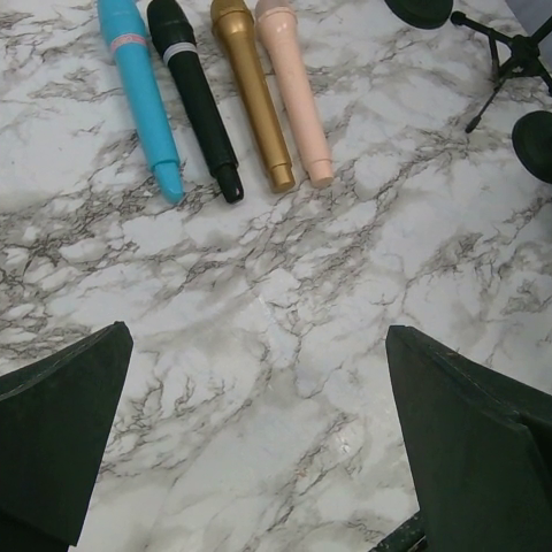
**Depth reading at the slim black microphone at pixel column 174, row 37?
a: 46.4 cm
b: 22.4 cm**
a

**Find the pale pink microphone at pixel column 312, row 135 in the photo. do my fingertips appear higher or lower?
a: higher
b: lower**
b

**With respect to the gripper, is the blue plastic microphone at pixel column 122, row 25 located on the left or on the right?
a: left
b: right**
a

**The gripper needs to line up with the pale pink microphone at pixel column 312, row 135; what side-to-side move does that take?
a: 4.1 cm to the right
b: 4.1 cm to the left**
a

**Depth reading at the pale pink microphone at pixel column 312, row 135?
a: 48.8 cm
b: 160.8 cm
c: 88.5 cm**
a

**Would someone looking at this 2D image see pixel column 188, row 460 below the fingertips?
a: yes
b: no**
a

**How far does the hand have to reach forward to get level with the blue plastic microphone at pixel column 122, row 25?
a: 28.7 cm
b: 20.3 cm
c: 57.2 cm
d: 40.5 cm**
d

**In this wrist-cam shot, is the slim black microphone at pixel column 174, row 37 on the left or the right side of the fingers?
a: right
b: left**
b

